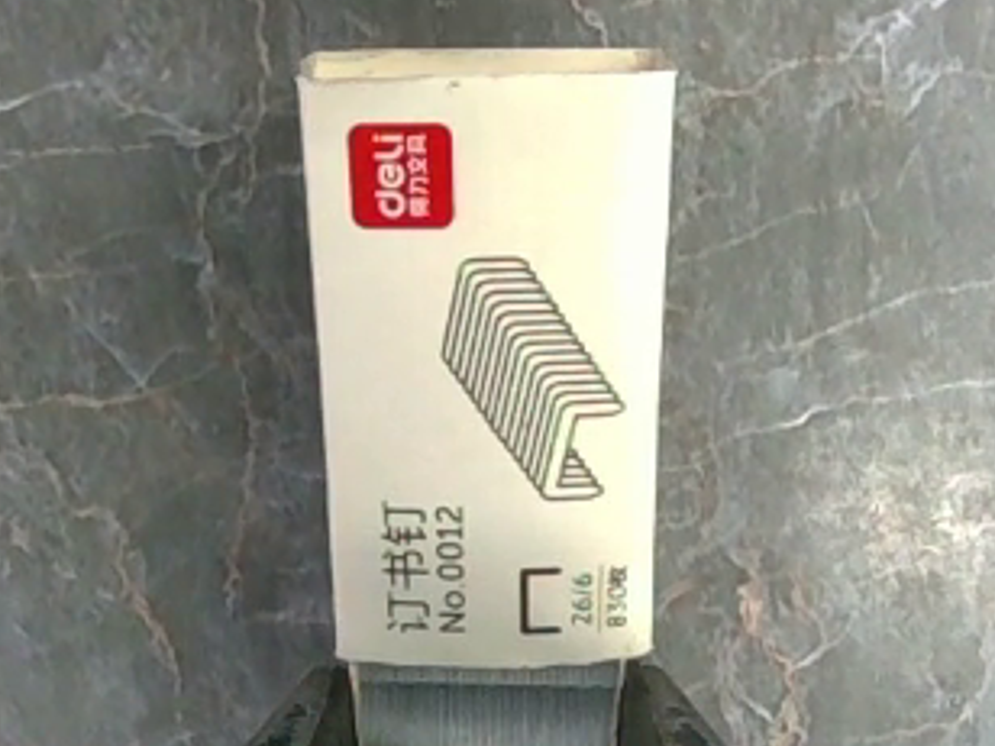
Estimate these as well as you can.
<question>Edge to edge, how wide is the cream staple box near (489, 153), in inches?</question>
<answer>1.1 inches</answer>
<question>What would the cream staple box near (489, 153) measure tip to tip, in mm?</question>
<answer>55 millimeters</answer>
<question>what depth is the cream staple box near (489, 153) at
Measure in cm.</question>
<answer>11.2 centimeters</answer>
